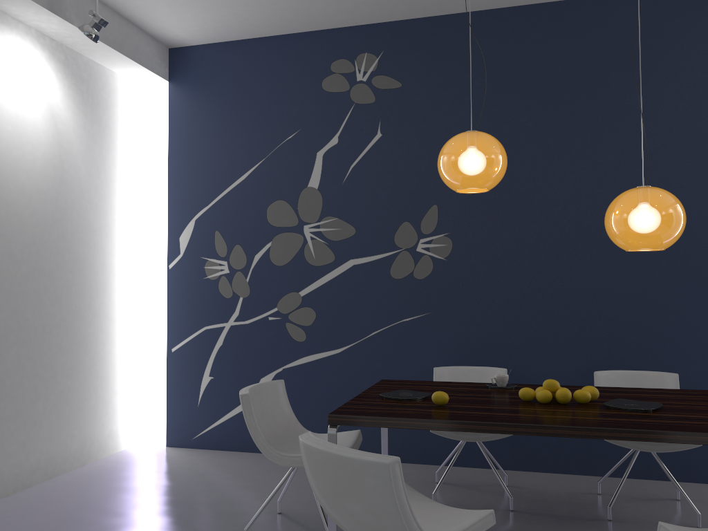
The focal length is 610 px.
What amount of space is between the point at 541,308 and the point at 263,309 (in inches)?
87.1

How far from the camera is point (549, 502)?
387cm

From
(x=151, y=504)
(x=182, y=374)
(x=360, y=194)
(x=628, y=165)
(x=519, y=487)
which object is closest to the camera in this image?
(x=151, y=504)

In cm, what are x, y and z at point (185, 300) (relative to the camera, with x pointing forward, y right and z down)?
(531, -146, 30)

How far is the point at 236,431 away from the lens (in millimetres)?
5134

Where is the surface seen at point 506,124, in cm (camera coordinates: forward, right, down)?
(465, 116, -107)

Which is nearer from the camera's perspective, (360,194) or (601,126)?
(601,126)

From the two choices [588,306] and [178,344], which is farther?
[178,344]

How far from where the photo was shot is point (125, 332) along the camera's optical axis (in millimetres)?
5265

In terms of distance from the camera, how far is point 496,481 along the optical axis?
4.29 metres

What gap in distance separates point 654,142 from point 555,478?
250 cm

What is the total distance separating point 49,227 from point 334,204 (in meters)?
2.13

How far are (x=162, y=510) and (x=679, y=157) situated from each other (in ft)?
13.7

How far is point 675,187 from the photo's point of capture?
4333 mm

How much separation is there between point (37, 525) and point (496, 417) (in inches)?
107

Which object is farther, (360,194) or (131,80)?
(131,80)

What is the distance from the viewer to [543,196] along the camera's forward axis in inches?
180

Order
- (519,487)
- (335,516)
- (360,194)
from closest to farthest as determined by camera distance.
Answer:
(335,516)
(519,487)
(360,194)

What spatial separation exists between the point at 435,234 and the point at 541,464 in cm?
187

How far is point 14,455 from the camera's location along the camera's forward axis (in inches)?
161

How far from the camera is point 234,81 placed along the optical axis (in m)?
5.26

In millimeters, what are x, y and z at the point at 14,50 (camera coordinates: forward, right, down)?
(4144, -2297, -1456)

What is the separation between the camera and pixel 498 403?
9.88ft
